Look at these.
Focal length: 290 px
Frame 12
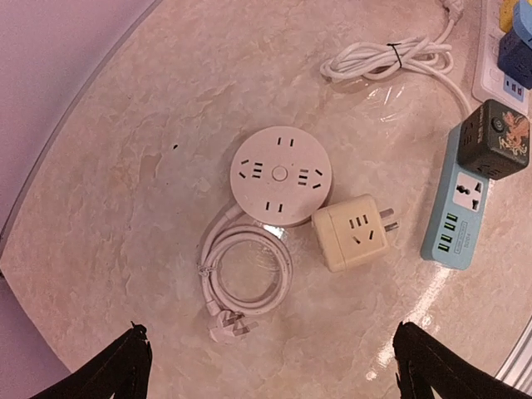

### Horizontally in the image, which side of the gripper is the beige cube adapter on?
right

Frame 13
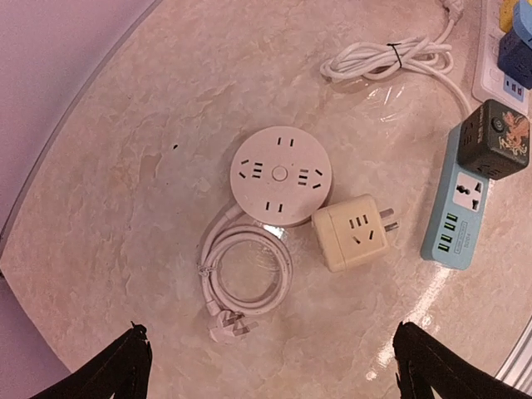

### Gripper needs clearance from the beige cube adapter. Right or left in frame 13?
left

